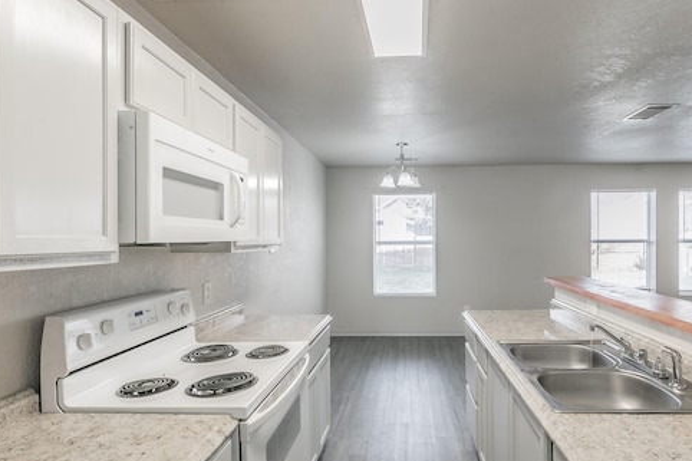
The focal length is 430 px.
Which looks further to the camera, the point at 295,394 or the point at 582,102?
the point at 582,102

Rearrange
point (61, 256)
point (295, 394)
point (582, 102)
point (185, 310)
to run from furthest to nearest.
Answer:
point (582, 102) → point (185, 310) → point (295, 394) → point (61, 256)

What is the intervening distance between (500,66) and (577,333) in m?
1.61

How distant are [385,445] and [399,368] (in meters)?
1.74

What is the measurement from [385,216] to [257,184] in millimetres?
3861

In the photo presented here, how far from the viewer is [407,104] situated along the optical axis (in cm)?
321

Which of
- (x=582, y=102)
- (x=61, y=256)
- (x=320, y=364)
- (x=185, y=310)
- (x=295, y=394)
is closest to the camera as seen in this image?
(x=61, y=256)

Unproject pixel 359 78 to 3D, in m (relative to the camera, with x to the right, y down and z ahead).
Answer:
(0.10, -0.95, 2.71)

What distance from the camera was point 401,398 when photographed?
3.73 metres

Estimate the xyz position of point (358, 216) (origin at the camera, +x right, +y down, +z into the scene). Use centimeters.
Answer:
(20, -20, 618)

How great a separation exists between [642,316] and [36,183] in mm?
2214

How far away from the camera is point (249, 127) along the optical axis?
2411mm

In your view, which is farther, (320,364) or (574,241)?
(574,241)

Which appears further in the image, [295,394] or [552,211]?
[552,211]

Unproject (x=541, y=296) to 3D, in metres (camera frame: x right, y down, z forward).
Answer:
(2.76, 0.93, 5.81)

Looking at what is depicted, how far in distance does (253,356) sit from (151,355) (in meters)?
0.41

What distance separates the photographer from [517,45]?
222cm

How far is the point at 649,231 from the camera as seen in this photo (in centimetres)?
576

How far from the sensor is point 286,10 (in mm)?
1951

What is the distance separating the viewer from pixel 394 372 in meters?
4.47

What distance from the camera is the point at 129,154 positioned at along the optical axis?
4.43 ft

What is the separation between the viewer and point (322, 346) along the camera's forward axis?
2686 millimetres

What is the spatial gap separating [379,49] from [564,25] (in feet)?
3.04
